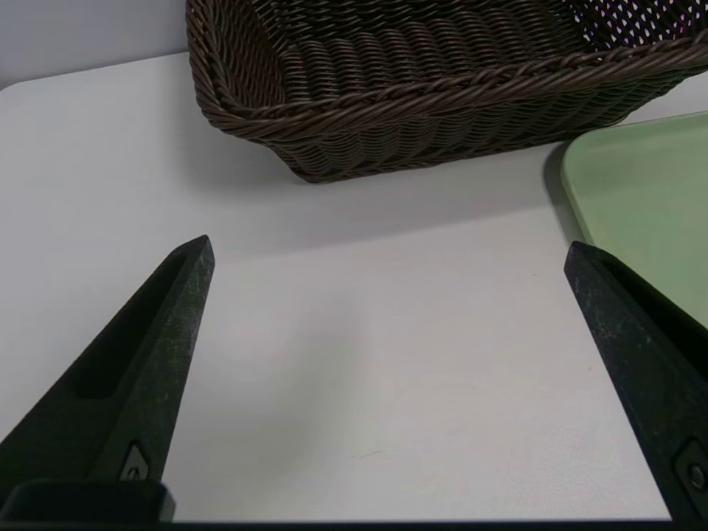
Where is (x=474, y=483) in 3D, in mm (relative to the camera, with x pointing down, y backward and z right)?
(110, -238, 61)

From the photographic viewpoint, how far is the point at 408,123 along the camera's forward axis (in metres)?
0.26

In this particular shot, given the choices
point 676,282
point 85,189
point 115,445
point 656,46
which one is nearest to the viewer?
point 115,445

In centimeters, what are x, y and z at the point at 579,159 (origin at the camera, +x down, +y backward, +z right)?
(-7.0, -31.4, 14.9)

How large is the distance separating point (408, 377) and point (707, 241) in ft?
0.65

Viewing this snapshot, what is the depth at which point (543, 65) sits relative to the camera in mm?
229

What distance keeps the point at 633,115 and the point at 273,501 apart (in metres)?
0.34

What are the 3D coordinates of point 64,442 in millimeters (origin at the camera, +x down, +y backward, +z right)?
(25, -65, -40)

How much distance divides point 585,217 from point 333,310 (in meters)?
0.16

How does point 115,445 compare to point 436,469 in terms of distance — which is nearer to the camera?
point 115,445

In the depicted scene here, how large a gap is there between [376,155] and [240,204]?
10.2cm

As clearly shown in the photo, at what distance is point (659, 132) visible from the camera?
1.044 feet

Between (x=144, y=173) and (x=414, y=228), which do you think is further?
(x=144, y=173)

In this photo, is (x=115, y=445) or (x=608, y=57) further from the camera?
(x=608, y=57)

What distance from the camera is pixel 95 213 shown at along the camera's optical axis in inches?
13.29

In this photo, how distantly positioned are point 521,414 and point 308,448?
115 mm

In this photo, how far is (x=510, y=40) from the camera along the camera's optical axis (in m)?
0.36

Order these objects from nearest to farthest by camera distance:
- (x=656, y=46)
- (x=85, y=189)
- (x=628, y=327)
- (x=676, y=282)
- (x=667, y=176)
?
(x=628, y=327), (x=656, y=46), (x=676, y=282), (x=667, y=176), (x=85, y=189)

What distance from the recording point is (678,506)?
8.1 centimetres

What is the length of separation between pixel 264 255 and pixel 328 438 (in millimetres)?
122

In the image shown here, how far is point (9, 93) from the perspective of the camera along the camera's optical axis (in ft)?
1.33

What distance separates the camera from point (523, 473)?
0.24 meters

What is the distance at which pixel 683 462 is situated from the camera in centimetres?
8.0
